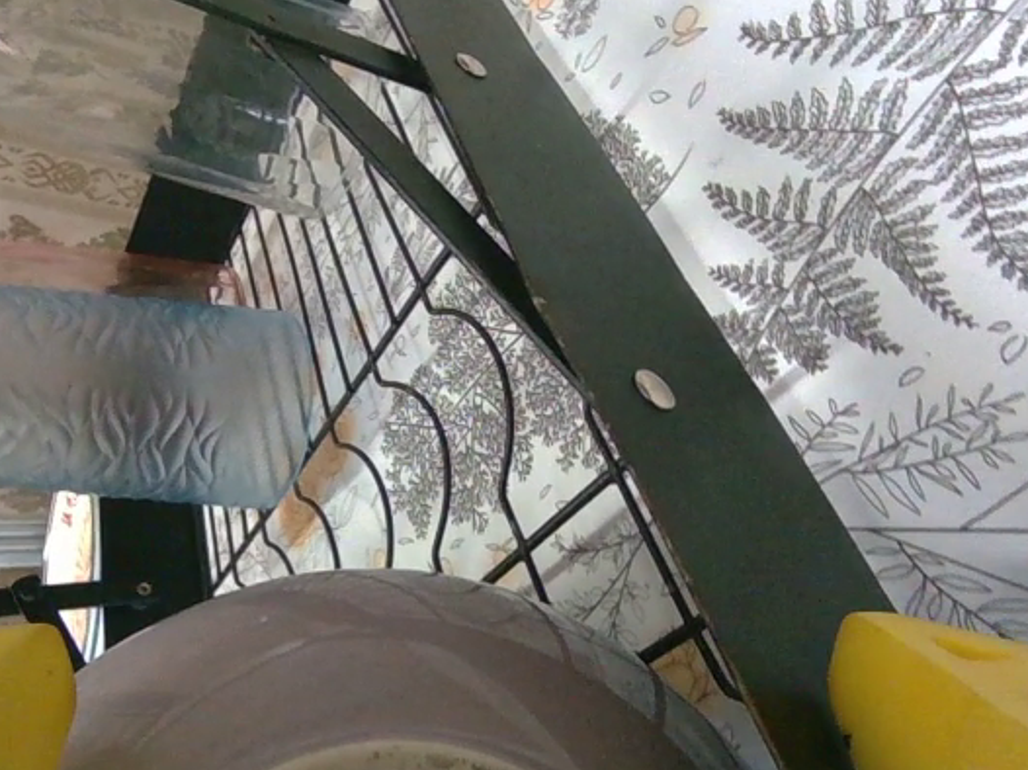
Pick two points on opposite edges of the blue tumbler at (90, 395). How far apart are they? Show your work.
Actual span: about 7.2 cm
Opposite edges: (82, 493), (99, 291)
Span in the image = sqrt((99 - 82)^2 + (493 - 291)^2) = 203 px
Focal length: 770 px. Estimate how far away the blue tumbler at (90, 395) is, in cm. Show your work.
Distance from the camera = focal length * actual span / span in the image = 770 * 7.2 / 203 = 27.3 cm
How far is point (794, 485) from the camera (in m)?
0.13
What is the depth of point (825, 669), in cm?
10.4
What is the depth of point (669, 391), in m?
0.13
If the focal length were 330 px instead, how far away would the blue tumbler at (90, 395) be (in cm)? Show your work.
Distance from the camera = focal length * actual span / span in the image = 330 * 7.2 / 203 = 11.7 cm
